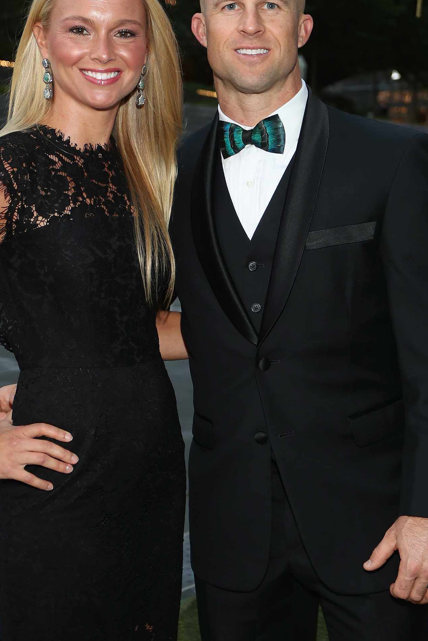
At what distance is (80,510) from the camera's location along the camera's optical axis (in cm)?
248

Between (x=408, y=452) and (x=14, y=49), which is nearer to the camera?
(x=408, y=452)

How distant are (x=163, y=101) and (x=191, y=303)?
60 cm

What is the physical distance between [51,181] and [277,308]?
634 mm

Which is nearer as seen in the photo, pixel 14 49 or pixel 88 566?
pixel 88 566

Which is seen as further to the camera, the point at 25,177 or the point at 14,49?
the point at 14,49

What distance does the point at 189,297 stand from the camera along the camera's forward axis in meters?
2.64

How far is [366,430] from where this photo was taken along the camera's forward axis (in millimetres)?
2525

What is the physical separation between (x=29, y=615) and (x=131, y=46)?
145 centimetres

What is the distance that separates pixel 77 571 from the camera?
248cm

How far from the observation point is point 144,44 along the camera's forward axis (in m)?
2.70

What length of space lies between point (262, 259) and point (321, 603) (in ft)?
2.92

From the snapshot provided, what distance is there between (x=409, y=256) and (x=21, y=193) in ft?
3.04

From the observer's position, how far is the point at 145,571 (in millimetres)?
2598

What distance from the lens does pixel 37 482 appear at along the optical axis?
242 centimetres

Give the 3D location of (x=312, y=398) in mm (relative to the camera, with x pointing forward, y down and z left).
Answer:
(2503, 191, -239)

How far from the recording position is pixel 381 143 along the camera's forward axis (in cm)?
251

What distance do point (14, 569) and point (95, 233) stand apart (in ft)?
2.77

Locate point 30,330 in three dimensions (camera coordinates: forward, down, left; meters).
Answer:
(2.48, 0.02, 0.45)

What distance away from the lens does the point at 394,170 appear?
246cm

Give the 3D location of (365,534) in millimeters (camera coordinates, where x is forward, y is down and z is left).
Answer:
(2538, 528, -373)
